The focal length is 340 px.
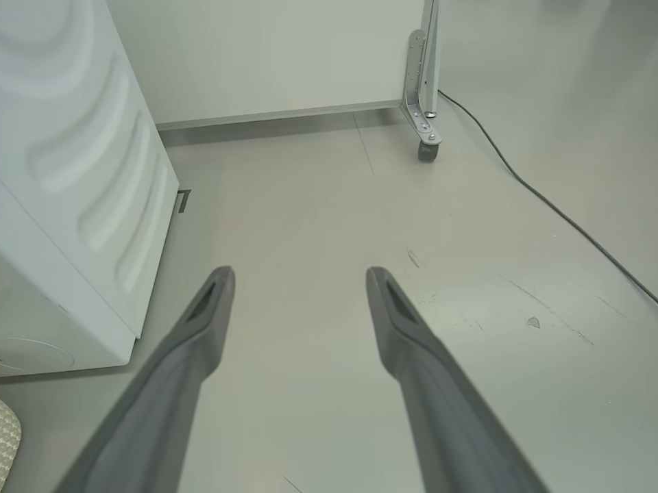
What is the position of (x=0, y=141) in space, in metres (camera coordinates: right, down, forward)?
(-0.310, -0.102, 0.281)

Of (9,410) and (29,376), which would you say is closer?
(9,410)

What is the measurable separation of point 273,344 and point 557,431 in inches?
16.28

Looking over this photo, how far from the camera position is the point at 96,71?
18.86 inches

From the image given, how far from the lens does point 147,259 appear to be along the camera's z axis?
1.902ft

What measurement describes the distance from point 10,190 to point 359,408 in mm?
488

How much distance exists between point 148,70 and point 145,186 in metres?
0.37

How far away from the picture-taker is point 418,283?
63.4cm

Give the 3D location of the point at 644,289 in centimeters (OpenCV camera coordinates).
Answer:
(53.4, 7.3, 61.9)

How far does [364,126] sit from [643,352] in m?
0.81

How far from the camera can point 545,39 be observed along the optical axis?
1.54 metres

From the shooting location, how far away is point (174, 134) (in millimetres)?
1042

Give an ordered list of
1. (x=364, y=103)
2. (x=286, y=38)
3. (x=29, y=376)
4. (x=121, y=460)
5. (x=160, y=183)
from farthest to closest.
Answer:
(x=364, y=103)
(x=286, y=38)
(x=160, y=183)
(x=29, y=376)
(x=121, y=460)

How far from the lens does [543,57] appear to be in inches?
54.75

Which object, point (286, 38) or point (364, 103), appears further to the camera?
point (364, 103)

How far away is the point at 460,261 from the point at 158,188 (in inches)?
24.64

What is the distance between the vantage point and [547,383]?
508 mm

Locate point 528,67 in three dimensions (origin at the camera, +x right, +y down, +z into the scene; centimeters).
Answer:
(70.5, -63.8, 132.7)

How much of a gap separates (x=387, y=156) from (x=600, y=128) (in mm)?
592

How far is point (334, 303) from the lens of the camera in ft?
1.96

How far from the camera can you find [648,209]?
2.517 ft

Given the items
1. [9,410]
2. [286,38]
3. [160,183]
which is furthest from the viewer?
[286,38]

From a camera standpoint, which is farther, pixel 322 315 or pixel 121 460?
pixel 322 315
